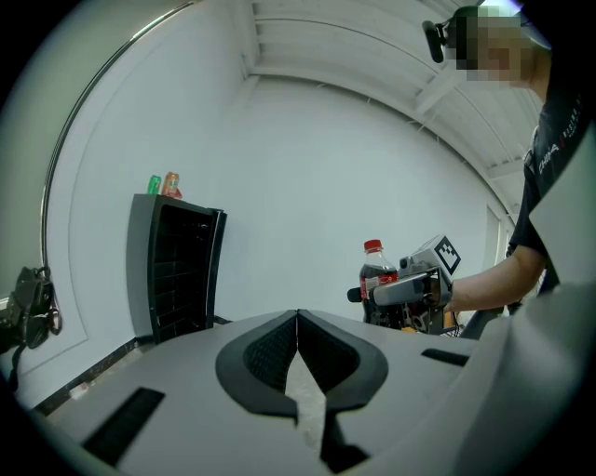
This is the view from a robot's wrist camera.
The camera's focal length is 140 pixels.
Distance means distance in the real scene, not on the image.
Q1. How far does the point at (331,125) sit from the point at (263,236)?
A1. 1225 mm

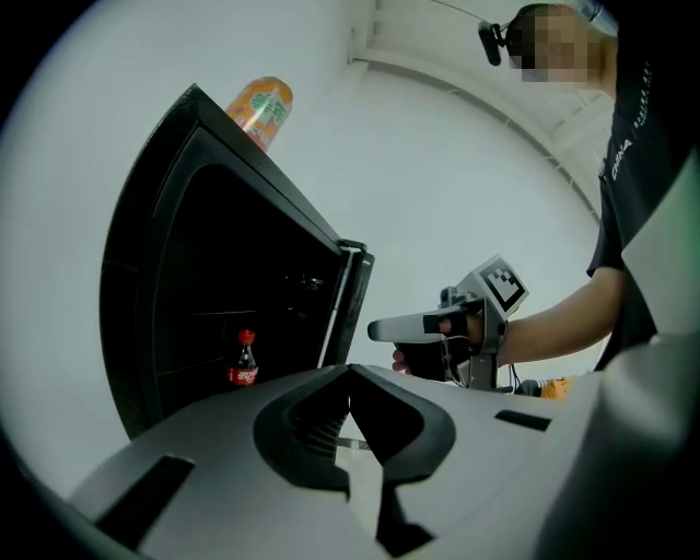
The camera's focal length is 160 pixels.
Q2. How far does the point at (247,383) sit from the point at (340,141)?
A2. 1064 mm

